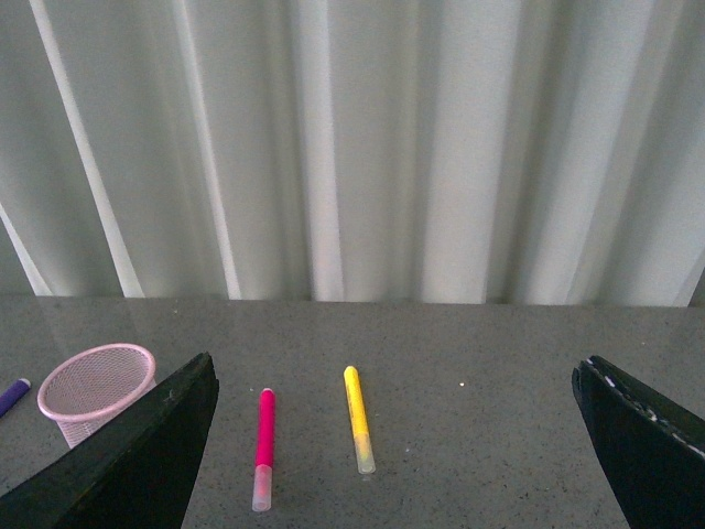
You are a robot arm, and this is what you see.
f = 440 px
Query: please estimate depth for the pink pen at (x=264, y=440)
Result: Around 0.422 metres
Query: Which is farther out, the spot at pixel (x=93, y=214) or the spot at pixel (x=394, y=421)?
Result: The spot at pixel (x=93, y=214)
Query: Of the spot at pixel (x=577, y=89) and the spot at pixel (x=34, y=234), which sits deeper in the scene?
Result: The spot at pixel (x=34, y=234)
Query: Tell me how far into the scene the spot at pixel (x=465, y=376) sits, measured from the camera.
Result: Around 0.512 metres
Query: Estimate, in the real 3D scene, the distance from the spot at pixel (x=465, y=376) to the spot at pixel (x=554, y=348).
Result: Around 0.133 metres
